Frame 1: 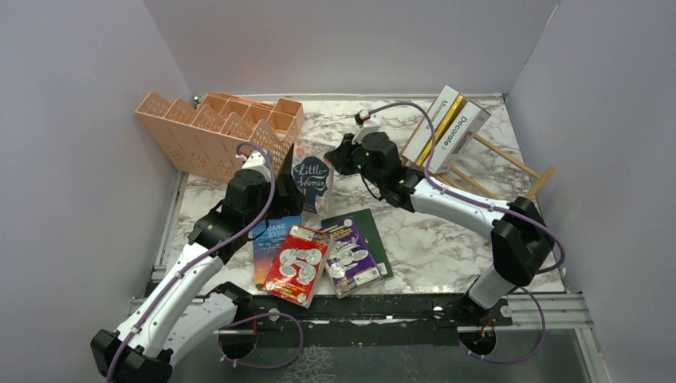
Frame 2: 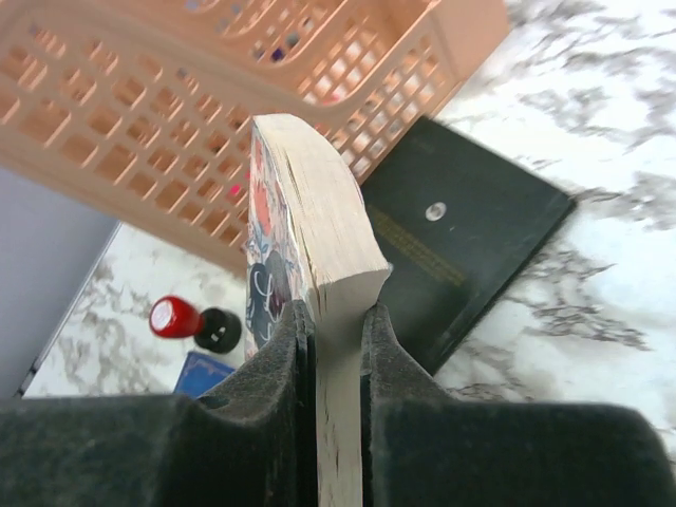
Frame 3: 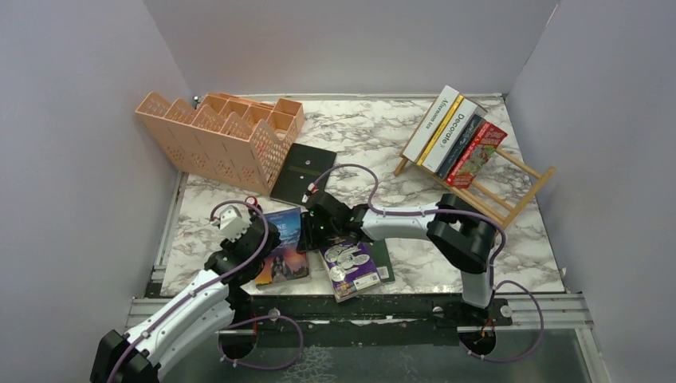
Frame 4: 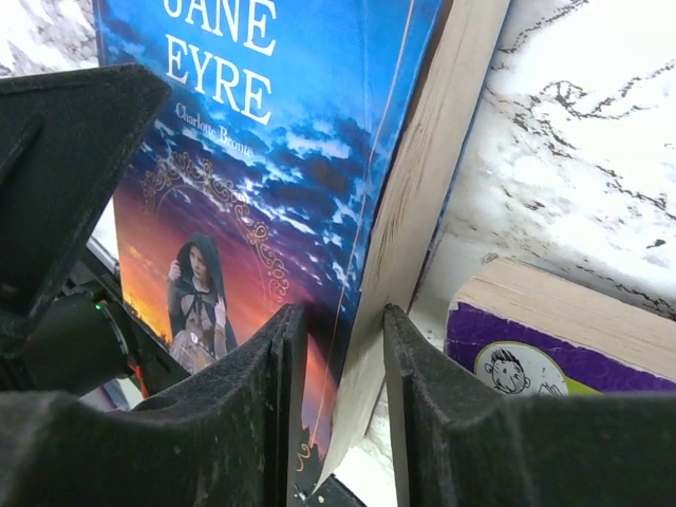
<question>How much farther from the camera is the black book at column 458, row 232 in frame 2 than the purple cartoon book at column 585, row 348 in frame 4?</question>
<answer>9.8 in</answer>
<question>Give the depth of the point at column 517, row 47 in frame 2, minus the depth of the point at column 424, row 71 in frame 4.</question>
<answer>11.6 in</answer>
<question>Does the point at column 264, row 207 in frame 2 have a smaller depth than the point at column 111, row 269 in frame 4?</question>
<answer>Yes</answer>
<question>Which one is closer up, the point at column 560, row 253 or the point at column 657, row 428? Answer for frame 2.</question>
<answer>The point at column 657, row 428</answer>
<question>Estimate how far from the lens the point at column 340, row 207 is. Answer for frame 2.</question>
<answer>5.5 in</answer>
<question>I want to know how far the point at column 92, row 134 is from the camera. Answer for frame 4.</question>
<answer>5.2 in</answer>
